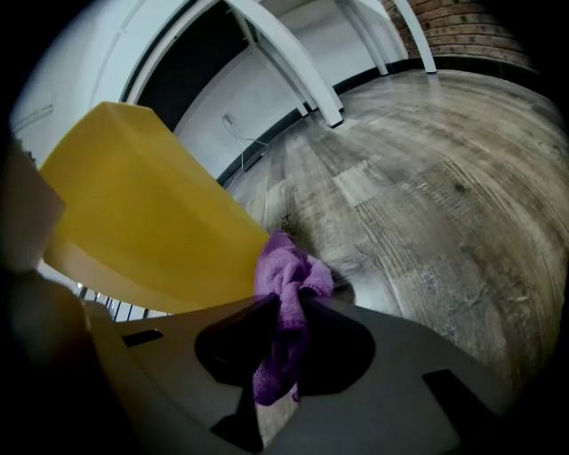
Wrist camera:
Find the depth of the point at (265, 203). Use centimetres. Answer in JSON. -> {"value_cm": 40.3}
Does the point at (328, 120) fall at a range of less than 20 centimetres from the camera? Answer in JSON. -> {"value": false}
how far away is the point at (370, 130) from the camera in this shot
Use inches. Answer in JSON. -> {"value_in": 11.3}
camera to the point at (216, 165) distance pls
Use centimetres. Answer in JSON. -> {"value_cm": 118.9}
